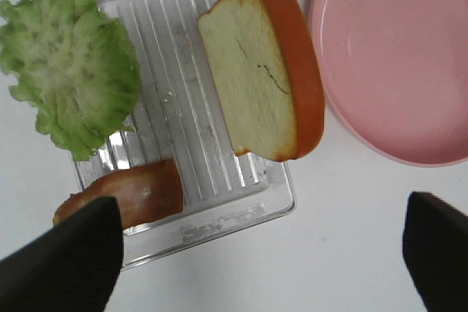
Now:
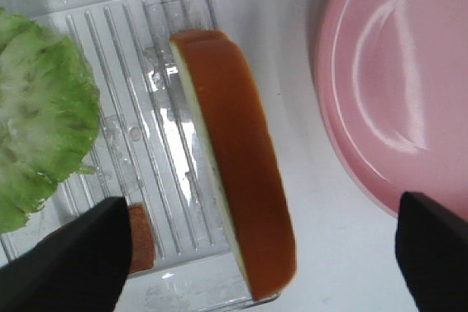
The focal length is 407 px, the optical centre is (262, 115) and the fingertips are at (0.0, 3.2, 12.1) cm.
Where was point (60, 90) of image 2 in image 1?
[110, 61]
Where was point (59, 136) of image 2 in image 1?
[108, 97]
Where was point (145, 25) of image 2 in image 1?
[177, 13]
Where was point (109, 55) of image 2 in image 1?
[148, 36]
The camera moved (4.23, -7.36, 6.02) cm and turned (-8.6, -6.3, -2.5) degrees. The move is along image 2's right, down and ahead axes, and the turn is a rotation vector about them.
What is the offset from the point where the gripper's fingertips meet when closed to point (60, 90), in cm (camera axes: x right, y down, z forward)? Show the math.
In image 1: (110, 61)
Lens distortion: small
Corrected for the turn = (110, 61) rotated by (8.6, 6.3, 2.5) degrees = (159, -6)
Parallax in x = 159 - 60 = 99 px
Pixels from centre = 159 - 262 = -103 px
Depth = (focal length × move right - pixels from centre × move ahead) / parallax = (407 × 4.23 - (-103) × 6.02) / 99 = (1721.61 - (-620.06)) / 99 = 2341.67 / 99 = 23.7 cm
Right of the camera = (x - centre x) × depth / focal length = (60 - 262) × 23.7 / 407 = -11.8 cm
Down from the camera = (y - centre y) × depth / focal length = (90 - 115) × 23.7 / 407 = -1.5 cm
From the fingertips = (right, down, depth) - fingertips = (-11.8, -1.5, 23.7) - (0.0, 3.2, 12.1) = (-11.8, -4.7, 11.6) cm
Between the fingers? no
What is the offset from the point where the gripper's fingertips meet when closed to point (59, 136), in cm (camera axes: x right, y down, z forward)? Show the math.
In image 1: (108, 97)
Lens distortion: small
Corrected for the turn = (108, 97) rotated by (8.6, 6.3, 2.5) degrees = (157, 31)
Parallax in y = 31 - 136 = -105 px
Pixels from centre = 31 - 115 = -84 px
Depth = (focal length × move down - pixels from centre × move ahead) / parallax = (407 × (-7.36) - (-84) × 6.02) / (-105) = (-2995.52 - (-505.68)) / (-105) = -2489.84 / (-105) = 23.7 cm
Right of the camera = (x - centre x) × depth / focal length = (59 - 262) × 23.7 / 407 = -11.8 cm
Down from the camera = (y - centre y) × depth / focal length = (136 - 115) × 23.7 / 407 = 1.2 cm
From the fingertips = (right, down, depth) - fingertips = (-11.8, 1.2, 23.7) - (0.0, 3.2, 12.1) = (-11.8, -2.0, 11.6) cm
Between the fingers? no
